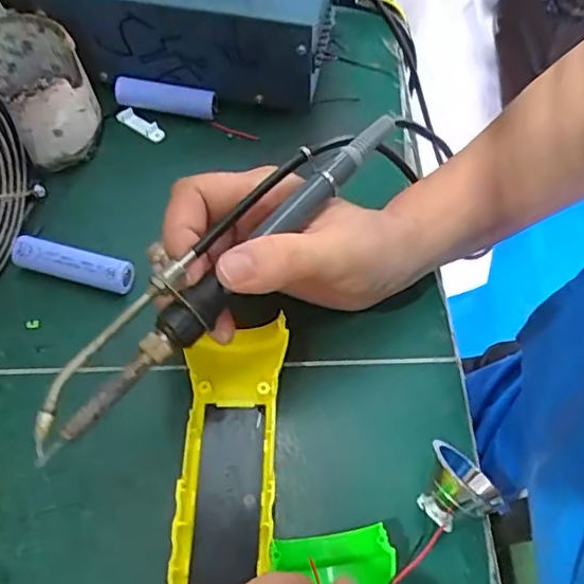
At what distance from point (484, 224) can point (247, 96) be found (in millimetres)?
184

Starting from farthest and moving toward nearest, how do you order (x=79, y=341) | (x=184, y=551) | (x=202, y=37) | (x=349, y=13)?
(x=349, y=13), (x=202, y=37), (x=79, y=341), (x=184, y=551)

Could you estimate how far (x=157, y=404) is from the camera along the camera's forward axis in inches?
11.83

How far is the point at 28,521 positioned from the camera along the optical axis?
275 mm

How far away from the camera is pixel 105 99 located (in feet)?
1.442

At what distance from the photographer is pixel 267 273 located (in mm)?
248

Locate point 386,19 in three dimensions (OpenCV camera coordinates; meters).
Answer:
(0.072, -0.205, 0.468)

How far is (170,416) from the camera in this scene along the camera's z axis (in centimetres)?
30.1

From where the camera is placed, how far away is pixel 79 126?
0.378 m

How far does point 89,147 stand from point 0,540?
236 mm

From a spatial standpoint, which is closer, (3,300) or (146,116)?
(3,300)

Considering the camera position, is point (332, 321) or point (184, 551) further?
point (332, 321)

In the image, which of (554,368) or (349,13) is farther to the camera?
(349,13)

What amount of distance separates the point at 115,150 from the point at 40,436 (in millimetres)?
229

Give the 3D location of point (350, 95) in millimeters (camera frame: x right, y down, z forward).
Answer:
(42, -137, 434)

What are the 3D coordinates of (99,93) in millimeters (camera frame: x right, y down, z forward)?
(-134, -137, 435)

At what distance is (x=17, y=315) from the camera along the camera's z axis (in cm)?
33.3

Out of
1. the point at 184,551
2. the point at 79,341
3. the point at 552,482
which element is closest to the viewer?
the point at 552,482

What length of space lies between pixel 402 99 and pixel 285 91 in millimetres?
87

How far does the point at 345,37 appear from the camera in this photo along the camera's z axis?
0.461 meters

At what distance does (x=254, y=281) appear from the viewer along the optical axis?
24.8 centimetres

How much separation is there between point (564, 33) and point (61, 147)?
1.020m

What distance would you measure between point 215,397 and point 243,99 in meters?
0.216
